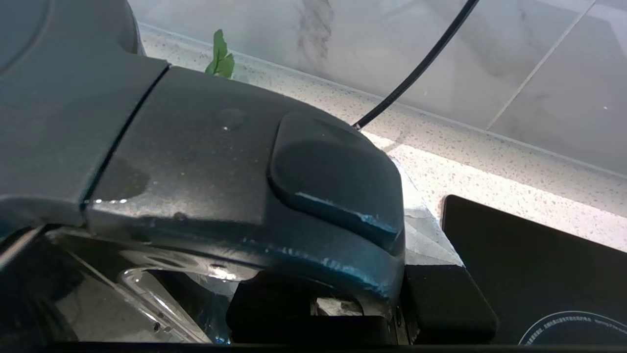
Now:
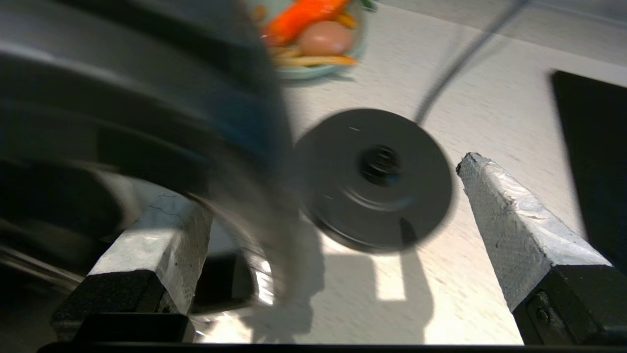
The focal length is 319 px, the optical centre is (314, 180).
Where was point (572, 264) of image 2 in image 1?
on the gripper
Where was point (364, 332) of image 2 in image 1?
out of view
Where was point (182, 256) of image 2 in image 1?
on the gripper
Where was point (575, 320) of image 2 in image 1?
on the gripper
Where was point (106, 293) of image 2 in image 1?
on the gripper
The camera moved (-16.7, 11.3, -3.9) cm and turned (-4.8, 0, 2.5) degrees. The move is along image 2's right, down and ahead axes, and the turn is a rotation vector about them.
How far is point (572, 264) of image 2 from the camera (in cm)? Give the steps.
In image 1: it moves with the camera, so can't triangulate
Estimated depth: about 7.3 cm
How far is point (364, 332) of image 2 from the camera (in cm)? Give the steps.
In image 1: out of view, so can't triangulate
Estimated depth: about 22.0 cm
